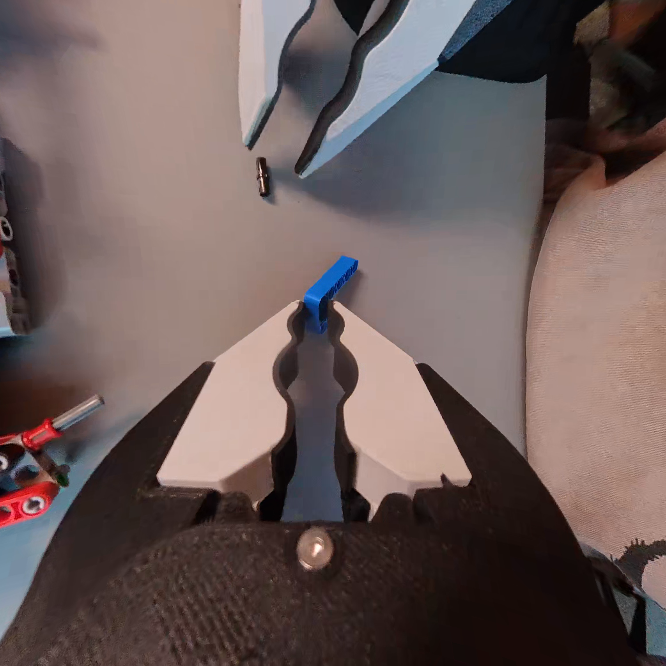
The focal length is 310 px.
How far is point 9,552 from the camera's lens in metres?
0.107

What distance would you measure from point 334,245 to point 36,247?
12.2 centimetres

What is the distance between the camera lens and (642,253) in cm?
18.0

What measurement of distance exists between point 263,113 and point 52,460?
15.3 cm

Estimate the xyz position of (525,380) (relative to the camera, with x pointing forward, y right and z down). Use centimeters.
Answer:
(23.0, 13.5, 3.4)

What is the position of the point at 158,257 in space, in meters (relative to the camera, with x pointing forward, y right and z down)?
(0.128, -0.073, -0.032)

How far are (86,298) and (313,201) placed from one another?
4.26 inches

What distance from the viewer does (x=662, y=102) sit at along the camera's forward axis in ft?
0.883

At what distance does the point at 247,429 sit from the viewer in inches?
2.89

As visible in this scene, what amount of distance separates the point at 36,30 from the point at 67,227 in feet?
0.231

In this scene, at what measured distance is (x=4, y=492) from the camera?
97 millimetres

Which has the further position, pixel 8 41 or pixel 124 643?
pixel 8 41

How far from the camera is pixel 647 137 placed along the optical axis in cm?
22.8

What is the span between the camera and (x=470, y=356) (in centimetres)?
20.6

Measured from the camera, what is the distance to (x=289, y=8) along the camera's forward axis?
0.095 m

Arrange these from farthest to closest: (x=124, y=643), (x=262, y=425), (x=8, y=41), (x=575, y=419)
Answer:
(x=575, y=419)
(x=8, y=41)
(x=262, y=425)
(x=124, y=643)

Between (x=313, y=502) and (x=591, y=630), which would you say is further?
(x=313, y=502)

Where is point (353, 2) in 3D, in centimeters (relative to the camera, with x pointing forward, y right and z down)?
(15.6, 0.9, -16.3)

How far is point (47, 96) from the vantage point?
0.363ft

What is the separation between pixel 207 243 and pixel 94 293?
0.048 meters

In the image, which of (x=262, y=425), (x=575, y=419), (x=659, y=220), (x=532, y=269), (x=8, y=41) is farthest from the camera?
(x=532, y=269)

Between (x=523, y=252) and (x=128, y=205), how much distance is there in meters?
0.238

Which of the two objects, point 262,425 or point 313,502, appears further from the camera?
point 313,502
